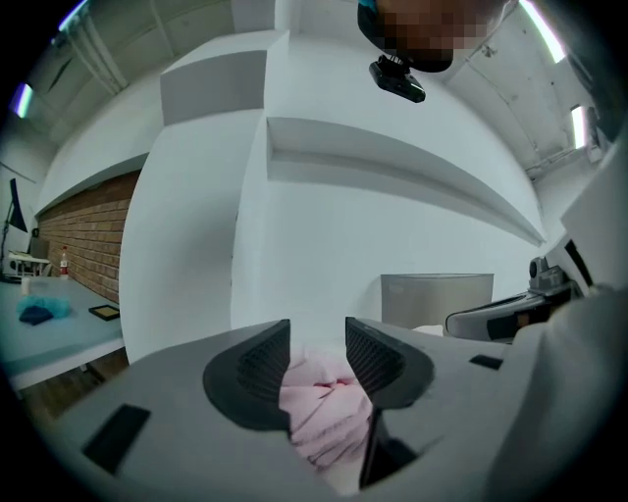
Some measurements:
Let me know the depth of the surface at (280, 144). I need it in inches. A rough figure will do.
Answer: 20 inches or so.
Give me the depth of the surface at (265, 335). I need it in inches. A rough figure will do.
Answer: That's 3 inches.
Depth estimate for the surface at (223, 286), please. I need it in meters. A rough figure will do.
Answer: About 0.26 meters.
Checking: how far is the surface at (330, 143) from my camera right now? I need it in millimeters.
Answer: Depth: 489 millimeters.
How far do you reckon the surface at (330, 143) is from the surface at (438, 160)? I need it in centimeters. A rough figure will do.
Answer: About 47 centimeters apart.
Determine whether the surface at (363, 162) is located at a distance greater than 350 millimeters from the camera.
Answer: yes
